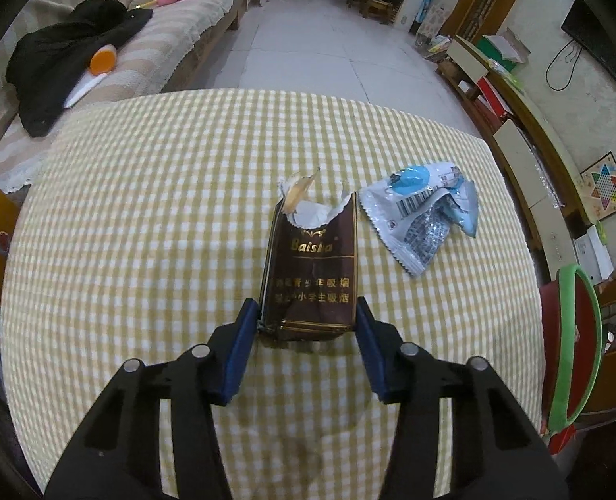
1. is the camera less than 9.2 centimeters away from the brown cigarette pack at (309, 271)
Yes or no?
No
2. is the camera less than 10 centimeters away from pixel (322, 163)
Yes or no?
No
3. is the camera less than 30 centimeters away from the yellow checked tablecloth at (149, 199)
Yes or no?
Yes
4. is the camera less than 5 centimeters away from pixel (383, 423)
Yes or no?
No
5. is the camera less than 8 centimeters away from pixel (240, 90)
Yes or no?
No
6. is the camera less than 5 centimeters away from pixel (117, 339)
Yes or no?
No
